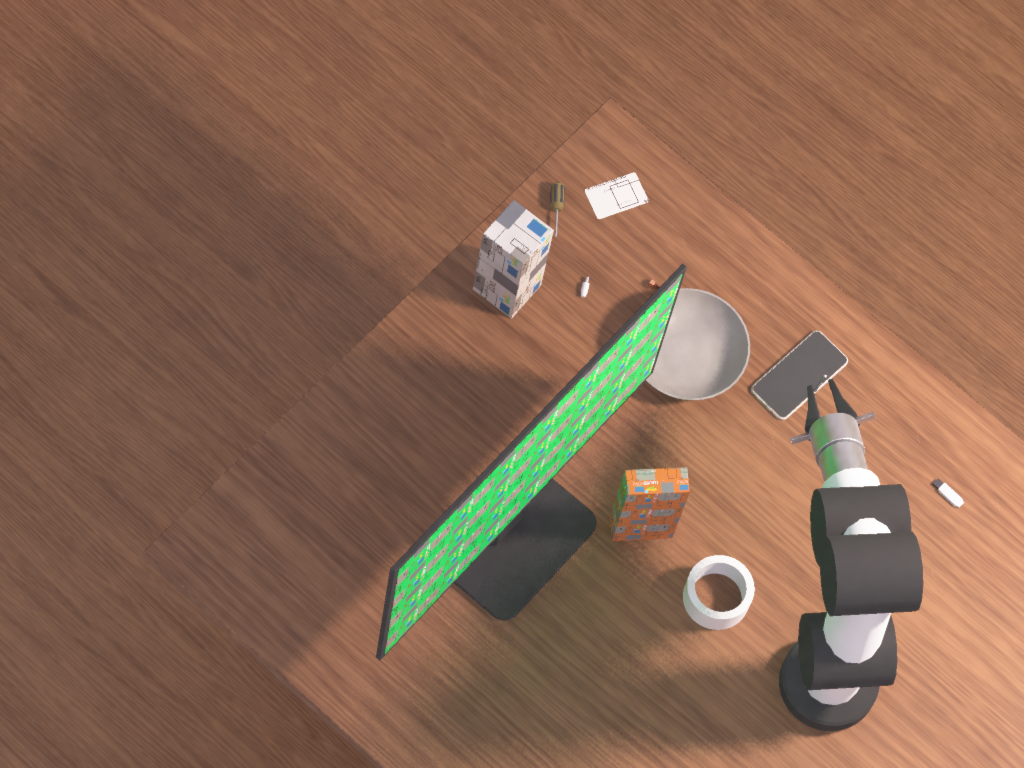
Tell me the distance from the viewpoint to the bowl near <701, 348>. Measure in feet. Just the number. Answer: 16.6
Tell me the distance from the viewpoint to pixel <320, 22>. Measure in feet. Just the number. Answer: 20.0
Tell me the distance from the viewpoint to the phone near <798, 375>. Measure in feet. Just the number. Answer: 16.6
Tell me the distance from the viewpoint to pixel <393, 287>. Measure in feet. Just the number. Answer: 19.4
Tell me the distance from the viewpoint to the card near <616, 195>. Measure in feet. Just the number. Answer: 16.9
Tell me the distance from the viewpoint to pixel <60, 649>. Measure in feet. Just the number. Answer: 18.4
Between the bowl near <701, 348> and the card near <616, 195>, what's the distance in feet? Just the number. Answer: 0.9
